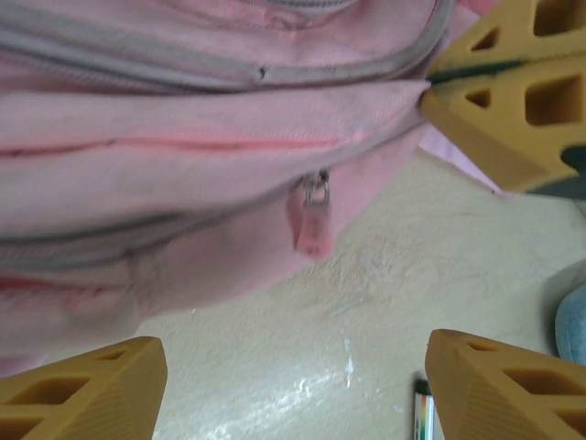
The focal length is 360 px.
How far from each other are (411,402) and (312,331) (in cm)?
8.3

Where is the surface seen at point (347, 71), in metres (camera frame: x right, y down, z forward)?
(0.016, -0.039, 0.096)

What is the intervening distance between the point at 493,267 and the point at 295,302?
0.540ft

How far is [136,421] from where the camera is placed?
0.260ft

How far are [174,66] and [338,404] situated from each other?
0.599 feet

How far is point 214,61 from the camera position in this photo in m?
0.082

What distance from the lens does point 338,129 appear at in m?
0.082

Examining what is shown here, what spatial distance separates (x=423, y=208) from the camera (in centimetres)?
23.6

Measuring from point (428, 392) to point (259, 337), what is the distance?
0.115 meters

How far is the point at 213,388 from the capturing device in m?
0.164

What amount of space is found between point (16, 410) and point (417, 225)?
0.711 ft

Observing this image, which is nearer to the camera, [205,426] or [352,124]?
[352,124]

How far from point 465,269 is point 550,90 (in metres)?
0.189

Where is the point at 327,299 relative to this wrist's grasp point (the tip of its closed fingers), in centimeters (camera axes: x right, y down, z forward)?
(2.0, 1.0, 10.2)

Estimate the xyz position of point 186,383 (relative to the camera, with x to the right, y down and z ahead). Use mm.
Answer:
(-46, 74, 159)

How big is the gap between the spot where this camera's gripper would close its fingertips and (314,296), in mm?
100

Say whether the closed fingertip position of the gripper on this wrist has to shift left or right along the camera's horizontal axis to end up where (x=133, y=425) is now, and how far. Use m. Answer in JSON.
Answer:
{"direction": "left", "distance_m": 0.035}

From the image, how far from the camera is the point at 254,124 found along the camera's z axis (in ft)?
0.259

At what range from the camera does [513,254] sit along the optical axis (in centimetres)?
27.2

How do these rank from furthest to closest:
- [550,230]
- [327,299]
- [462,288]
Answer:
[550,230] > [462,288] > [327,299]

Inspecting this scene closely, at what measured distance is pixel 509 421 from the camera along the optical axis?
0.197 ft

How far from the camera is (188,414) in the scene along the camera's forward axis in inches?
6.21

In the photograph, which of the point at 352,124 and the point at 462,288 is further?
the point at 462,288

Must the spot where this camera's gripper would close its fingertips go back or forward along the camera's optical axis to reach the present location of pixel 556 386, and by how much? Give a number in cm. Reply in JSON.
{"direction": "back", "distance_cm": 2.5}

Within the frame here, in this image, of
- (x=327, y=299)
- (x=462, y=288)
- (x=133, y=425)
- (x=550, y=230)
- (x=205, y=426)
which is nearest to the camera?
(x=133, y=425)

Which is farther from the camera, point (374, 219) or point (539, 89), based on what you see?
point (374, 219)

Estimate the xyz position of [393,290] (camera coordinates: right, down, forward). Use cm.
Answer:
(6.3, 4.4, 21.7)
